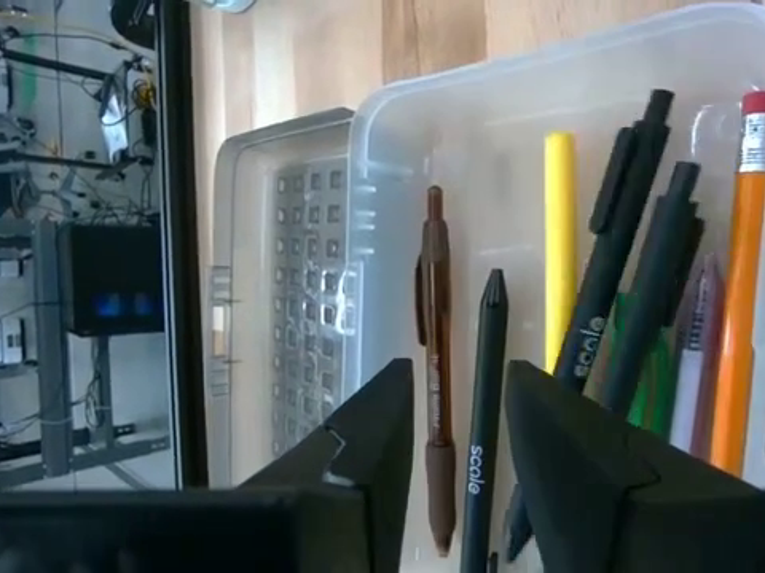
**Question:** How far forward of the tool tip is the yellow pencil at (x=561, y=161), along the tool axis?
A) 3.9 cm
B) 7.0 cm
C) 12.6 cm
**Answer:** B

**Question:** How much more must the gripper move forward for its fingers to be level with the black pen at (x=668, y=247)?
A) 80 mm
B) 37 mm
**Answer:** B

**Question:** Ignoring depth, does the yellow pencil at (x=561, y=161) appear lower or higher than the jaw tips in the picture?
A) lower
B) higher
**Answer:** B

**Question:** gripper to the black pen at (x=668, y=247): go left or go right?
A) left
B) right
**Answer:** B

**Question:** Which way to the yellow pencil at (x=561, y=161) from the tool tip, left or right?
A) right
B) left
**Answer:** A

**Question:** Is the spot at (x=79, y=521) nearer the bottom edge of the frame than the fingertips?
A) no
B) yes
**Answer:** B

